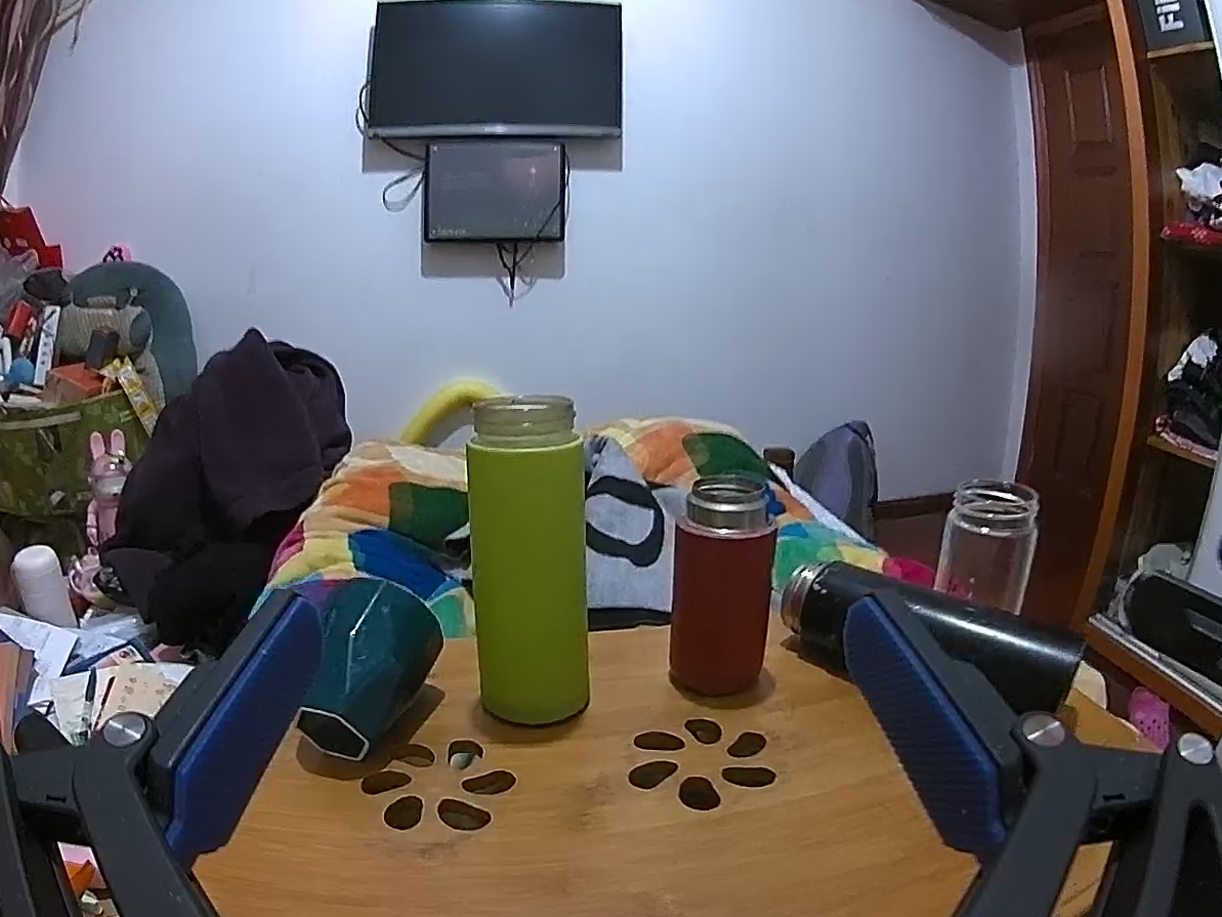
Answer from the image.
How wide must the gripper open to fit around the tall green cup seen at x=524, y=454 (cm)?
6 cm
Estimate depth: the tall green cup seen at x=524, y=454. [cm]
31 cm
